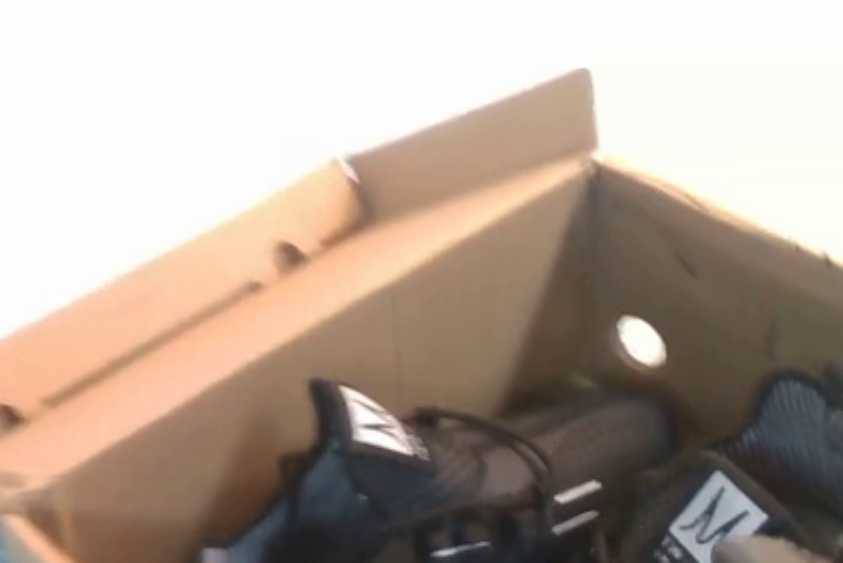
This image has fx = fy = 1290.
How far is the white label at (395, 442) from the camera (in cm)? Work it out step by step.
Real size ≈ 3.5 cm
Endpoints: (347, 410), (422, 460)
Size in the image = √((422 − 347)² + (460 − 410)²) = 90 px
Distance = focal length × real size ÷ size in the image = 1290 × 3.5 ÷ 90 = 50.2 cm
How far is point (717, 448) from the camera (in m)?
0.578
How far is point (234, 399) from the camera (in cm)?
51.1
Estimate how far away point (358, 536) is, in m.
0.507
